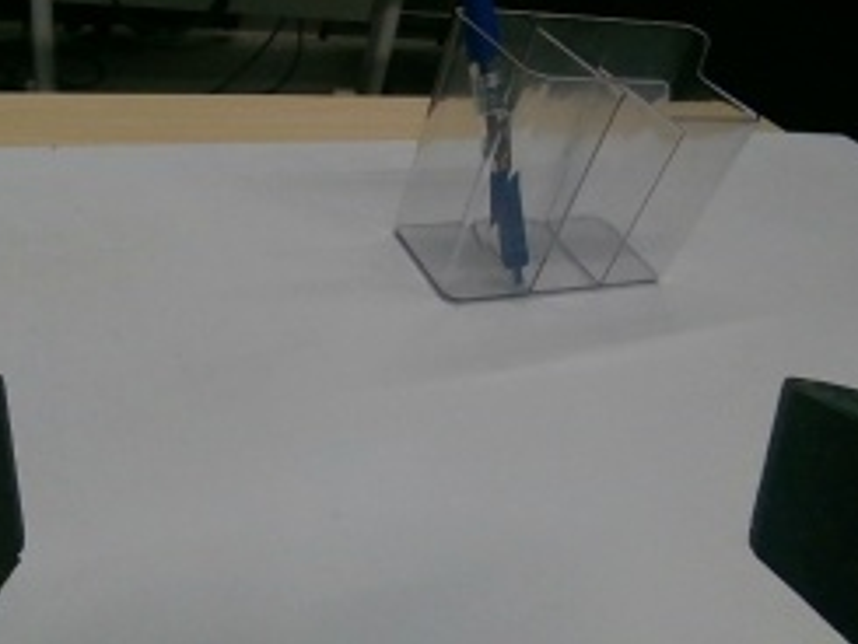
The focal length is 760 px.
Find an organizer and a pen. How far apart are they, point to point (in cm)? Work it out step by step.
Organizer: at (628, 131), depth ≈ 29.5 cm
Pen: at (481, 33), depth ≈ 28.6 cm
Offset in the image plane ≈ 6.8 cm
Depth offset = 29.5 - 28.6 = 0.9 cm
Total distance = √(offset in the image plane² + depth offset²) = √(6.8² + 0.9²) = 6.9 cm
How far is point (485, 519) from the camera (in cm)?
24.7
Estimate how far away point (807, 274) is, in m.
0.416
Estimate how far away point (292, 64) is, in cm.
202.0
